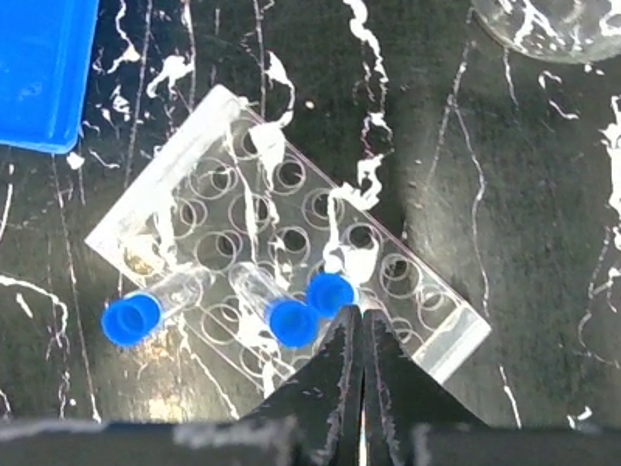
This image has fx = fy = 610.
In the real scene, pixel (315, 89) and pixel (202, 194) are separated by 63mm, point to point.
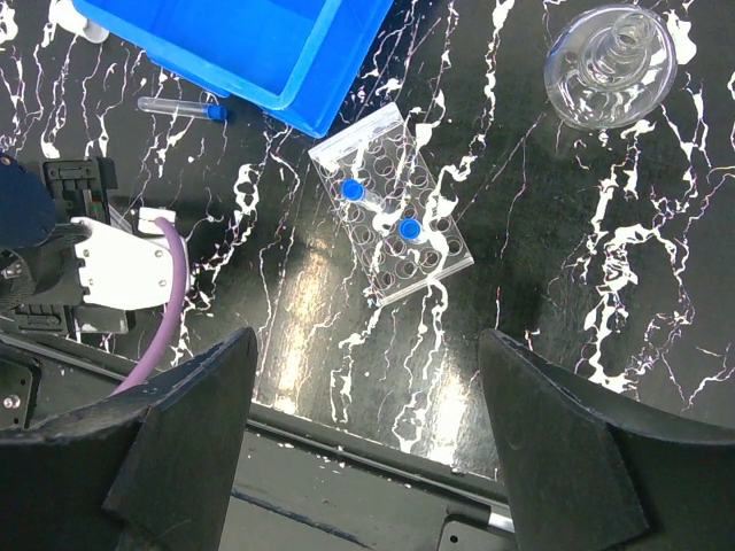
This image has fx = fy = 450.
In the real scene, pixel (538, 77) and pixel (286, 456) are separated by 369mm, point to point.
